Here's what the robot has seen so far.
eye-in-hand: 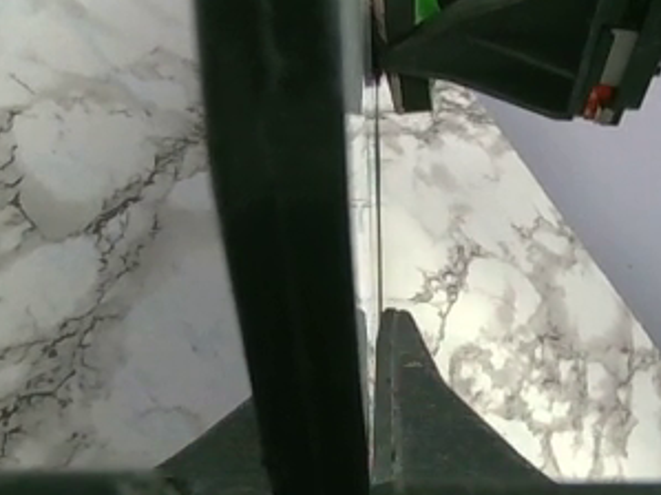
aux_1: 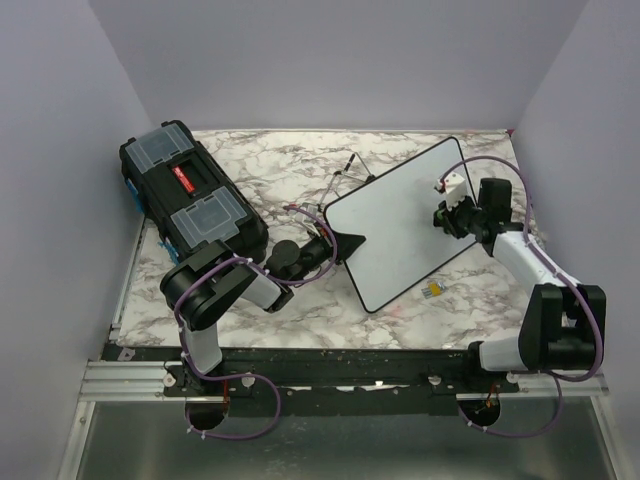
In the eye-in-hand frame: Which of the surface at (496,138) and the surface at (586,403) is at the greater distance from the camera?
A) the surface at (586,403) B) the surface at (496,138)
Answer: B)
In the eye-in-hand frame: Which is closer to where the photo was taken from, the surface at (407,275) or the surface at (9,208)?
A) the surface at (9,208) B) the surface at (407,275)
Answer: A)
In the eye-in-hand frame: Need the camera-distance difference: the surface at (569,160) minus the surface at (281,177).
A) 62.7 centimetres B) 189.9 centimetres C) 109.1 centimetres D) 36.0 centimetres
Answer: A)
